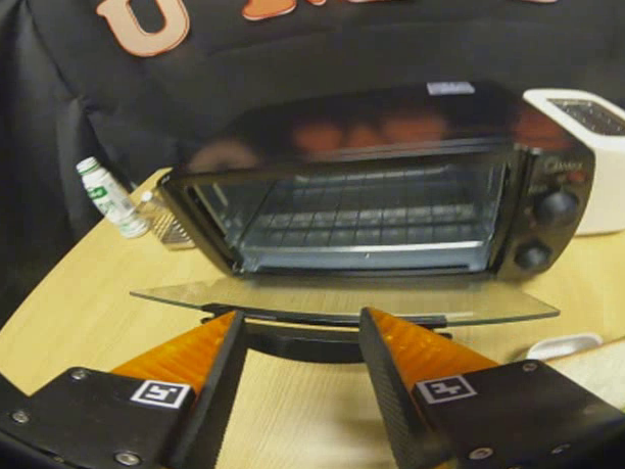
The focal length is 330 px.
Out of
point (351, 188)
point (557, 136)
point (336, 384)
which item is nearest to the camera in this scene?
point (557, 136)

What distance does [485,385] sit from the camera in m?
0.08

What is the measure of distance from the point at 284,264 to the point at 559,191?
0.961 feet

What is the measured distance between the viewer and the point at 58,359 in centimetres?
38.8

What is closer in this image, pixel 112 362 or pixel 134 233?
pixel 112 362

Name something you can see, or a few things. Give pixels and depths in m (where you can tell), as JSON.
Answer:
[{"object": "small white dish", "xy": [564, 345], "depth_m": 0.217}, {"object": "wooden table", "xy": [99, 300], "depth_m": 0.481}, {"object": "black toaster oven", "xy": [375, 198]}]

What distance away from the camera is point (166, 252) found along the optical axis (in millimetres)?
553

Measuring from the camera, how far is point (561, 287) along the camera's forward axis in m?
0.28

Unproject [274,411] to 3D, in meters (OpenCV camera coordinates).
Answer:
(-0.035, 0.199, 0.282)

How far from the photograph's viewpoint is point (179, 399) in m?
0.07

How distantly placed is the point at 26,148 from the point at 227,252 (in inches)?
39.24

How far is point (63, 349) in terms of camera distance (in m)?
0.40

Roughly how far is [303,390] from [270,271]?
161 mm

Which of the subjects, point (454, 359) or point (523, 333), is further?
point (523, 333)

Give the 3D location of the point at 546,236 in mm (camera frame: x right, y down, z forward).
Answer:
(188, 7, 222)

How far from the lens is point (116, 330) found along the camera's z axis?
1.363 ft

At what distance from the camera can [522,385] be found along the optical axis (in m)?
0.07

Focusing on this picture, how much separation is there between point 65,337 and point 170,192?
39.3cm
